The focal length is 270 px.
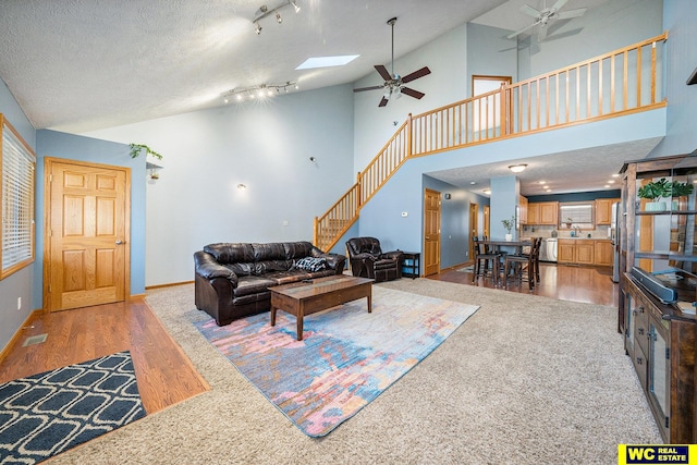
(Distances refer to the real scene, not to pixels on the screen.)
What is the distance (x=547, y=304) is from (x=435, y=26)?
21.2 ft

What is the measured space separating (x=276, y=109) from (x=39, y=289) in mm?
5569

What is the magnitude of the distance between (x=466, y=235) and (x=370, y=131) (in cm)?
456

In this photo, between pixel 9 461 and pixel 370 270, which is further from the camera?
pixel 370 270

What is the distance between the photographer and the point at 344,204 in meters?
8.10

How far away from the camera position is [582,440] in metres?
1.54

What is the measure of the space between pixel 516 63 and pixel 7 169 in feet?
32.0

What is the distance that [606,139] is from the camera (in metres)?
3.98

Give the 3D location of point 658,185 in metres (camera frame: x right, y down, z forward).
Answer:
(2.71, -0.41, 2.40)

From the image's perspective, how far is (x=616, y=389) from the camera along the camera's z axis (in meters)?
2.03

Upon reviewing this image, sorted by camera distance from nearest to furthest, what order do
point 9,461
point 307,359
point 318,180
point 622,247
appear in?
point 9,461 < point 307,359 < point 622,247 < point 318,180

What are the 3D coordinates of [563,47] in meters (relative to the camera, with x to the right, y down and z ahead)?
(5.20, -4.47, 6.63)

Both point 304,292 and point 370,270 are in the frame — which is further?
point 370,270

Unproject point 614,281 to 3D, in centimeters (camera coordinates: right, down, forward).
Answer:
(582, 107, 600)

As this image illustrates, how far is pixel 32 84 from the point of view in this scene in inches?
101

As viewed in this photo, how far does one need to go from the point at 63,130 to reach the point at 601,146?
25.9ft

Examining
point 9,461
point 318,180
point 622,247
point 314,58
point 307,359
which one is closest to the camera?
point 9,461

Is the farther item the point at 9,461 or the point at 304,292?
the point at 304,292

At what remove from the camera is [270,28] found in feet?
11.0

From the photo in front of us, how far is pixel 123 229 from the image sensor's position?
14.3 feet

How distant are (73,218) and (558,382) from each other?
6.02m

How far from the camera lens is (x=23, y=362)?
2461 millimetres

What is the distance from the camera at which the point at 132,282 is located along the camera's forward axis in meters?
4.47
